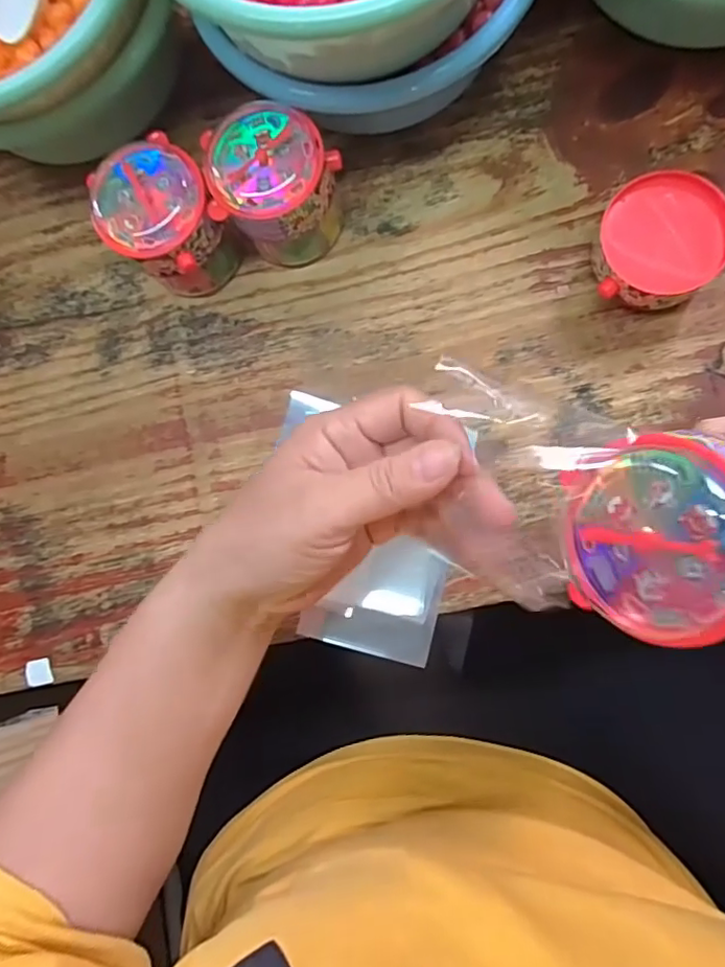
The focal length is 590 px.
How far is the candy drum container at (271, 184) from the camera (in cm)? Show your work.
Edges: (271, 101), (272, 264)
Actual size ≈ 9.5 cm
Size in the image = √((272 - 271)² + (264 - 101)²) = 163 px
Depth = focal length × actual size / size in the image = 590 × 9.5 / 163 = 34.4 cm
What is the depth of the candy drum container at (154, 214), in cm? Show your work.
Edges: (119, 148), (200, 297)
Actual size ≈ 10.0 cm
Size in the image = √((200 - 119)² + (297 - 148)²) = 170 px
Depth = focal length × actual size / size in the image = 590 × 10.0 / 170 = 34.7 cm
